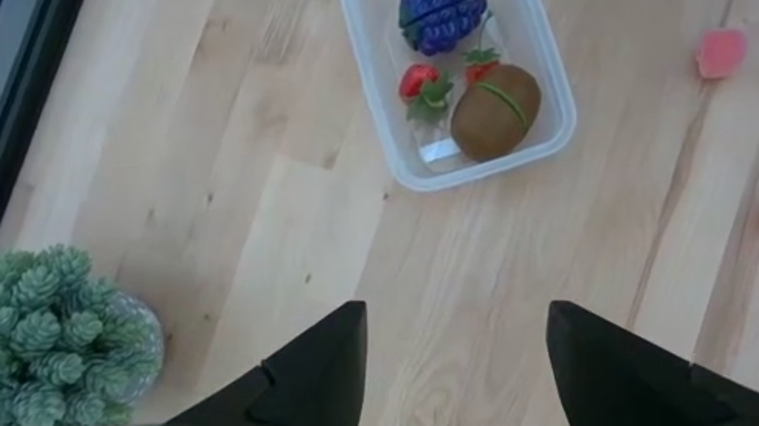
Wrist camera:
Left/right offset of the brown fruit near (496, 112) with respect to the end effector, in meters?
0.040 meters to the right
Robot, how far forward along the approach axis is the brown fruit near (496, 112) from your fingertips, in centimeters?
about 22.9 centimeters
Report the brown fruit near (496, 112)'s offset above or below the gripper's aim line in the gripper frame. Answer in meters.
0.023 meters up
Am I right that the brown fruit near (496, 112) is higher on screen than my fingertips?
yes
